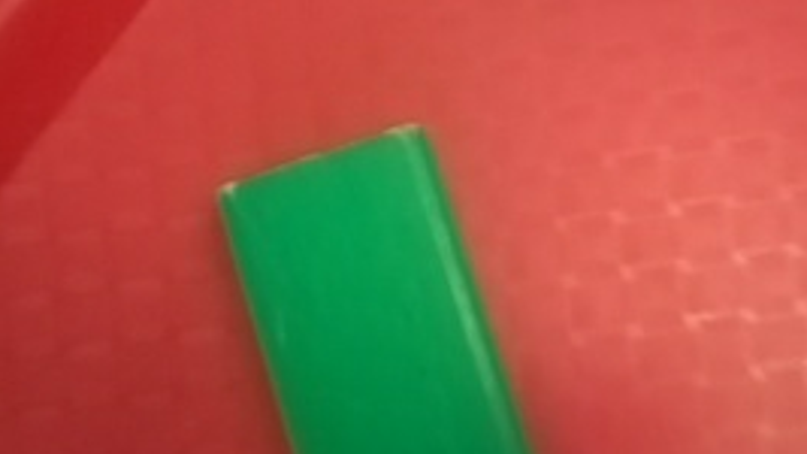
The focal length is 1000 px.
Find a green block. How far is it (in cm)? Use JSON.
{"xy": [391, 382], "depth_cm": 13.0}
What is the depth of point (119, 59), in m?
0.14
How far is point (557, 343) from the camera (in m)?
0.14
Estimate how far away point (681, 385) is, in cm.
14.2
